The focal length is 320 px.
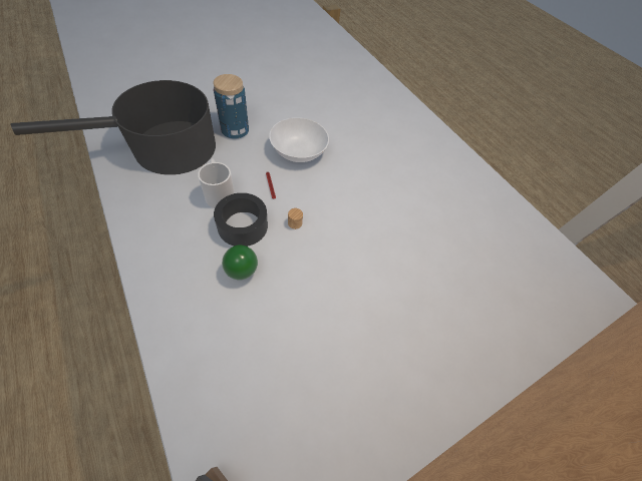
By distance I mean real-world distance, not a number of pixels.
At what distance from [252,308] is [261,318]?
0.087ft

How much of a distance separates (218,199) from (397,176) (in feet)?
1.468

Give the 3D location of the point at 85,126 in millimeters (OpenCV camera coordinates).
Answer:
(-480, -232, 661)

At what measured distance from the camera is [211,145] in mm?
787

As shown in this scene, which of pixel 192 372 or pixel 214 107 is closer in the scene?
pixel 192 372

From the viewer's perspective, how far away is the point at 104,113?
854 millimetres

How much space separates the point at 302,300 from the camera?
2.055 feet

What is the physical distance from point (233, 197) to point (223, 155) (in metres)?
0.189

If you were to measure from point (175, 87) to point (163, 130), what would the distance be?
0.114 metres

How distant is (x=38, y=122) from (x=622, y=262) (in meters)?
2.671

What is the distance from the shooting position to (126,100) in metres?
0.744

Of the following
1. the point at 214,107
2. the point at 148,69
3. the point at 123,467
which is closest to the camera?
the point at 214,107

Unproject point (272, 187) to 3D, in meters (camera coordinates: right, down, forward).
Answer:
(-0.114, -0.124, 0.762)

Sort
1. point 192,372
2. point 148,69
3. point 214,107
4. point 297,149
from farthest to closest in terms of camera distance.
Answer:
point 148,69
point 214,107
point 297,149
point 192,372

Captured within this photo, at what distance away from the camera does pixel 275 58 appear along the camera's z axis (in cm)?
108.0

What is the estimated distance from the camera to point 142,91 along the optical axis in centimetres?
76.5

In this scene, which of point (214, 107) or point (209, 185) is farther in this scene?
point (214, 107)

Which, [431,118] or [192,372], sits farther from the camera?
[431,118]

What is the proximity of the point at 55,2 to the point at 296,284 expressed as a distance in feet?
4.478

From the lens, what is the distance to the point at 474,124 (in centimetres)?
249.6

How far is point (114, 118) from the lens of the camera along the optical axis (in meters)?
0.682

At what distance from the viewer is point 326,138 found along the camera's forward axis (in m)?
0.824

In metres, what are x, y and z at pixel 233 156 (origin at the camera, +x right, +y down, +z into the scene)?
(-0.221, -0.211, 0.815)
